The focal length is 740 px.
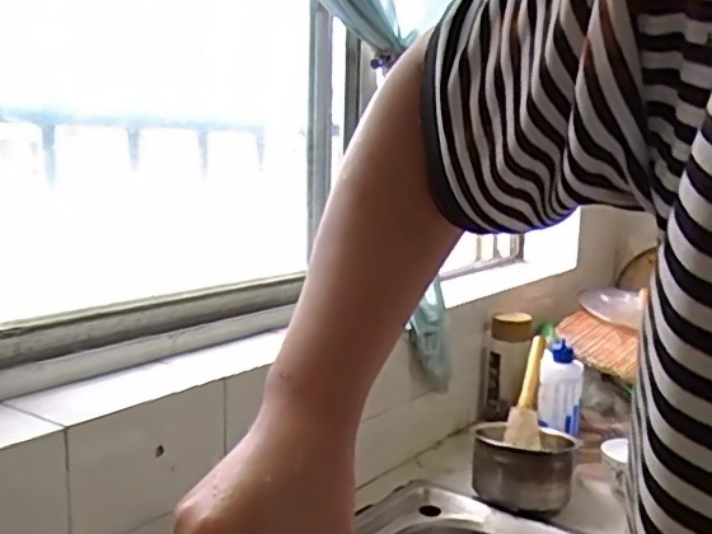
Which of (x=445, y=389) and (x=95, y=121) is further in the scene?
(x=445, y=389)

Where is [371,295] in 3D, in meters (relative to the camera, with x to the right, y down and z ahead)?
(0.008, 0.015, 0.393)

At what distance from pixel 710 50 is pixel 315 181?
96.9 cm

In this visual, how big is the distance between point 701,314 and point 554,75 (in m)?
0.122

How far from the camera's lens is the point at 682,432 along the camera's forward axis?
0.230 metres

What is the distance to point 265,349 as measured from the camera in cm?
102.8

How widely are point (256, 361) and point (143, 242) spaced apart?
24.2cm

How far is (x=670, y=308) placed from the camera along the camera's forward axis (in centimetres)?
23.2

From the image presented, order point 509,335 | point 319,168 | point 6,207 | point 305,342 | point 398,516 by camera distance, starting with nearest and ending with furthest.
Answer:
1. point 305,342
2. point 6,207
3. point 398,516
4. point 319,168
5. point 509,335

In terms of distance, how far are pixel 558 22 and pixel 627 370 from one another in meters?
1.118

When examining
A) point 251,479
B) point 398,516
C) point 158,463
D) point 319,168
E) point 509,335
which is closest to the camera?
point 251,479

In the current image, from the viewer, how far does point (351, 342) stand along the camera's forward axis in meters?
0.378

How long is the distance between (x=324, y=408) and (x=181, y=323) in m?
0.640

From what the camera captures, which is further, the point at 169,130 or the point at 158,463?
the point at 169,130

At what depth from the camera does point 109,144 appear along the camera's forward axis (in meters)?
0.912

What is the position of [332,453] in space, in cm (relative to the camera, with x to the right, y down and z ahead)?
(-1.1, 8.9, 35.1)

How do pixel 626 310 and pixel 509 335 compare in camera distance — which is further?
pixel 626 310

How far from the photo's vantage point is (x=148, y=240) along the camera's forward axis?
3.499ft

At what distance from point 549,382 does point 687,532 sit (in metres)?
0.902

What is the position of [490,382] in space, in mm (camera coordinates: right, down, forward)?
(247, 211, 1353)

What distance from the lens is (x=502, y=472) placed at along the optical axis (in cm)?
98.6

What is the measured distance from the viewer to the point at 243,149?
1.109 metres

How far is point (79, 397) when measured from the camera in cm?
80.3
